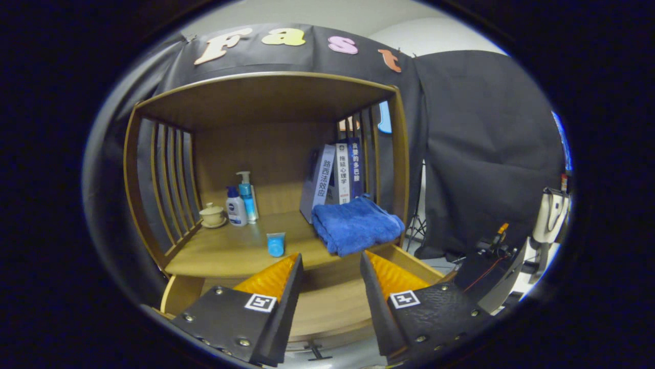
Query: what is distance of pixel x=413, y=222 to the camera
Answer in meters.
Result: Maybe 1.131 meters.
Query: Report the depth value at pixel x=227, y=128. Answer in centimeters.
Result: Pixel x=227, y=128 sits about 45.3 centimeters away.
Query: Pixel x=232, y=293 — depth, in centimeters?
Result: The depth is 6.1 centimeters.
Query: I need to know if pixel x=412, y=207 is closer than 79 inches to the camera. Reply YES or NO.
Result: YES
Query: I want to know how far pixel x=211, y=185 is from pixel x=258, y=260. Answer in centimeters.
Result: I get 37.2 centimeters.
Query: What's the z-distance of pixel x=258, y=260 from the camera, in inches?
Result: Somewhere near 10.9 inches.
